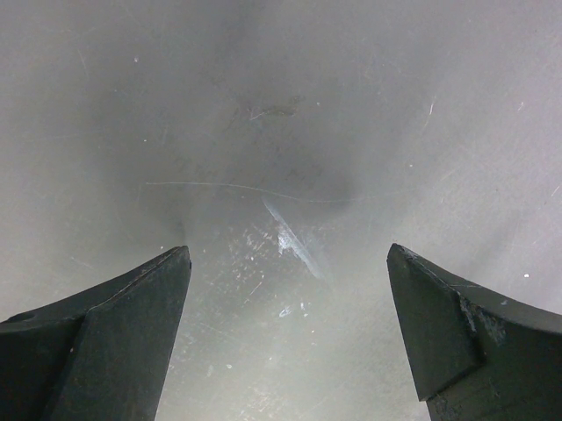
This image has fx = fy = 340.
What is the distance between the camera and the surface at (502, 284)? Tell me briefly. Its depth is about 0.224 meters.
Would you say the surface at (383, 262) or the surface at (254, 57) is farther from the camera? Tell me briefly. the surface at (383, 262)
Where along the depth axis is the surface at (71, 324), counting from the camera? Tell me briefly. Looks like 0.071 meters.
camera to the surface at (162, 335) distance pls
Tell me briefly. It's about 0.119 meters away.
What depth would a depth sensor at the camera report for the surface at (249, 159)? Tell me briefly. Its depth is about 0.150 meters.
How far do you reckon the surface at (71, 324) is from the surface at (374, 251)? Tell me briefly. approx 0.149 meters
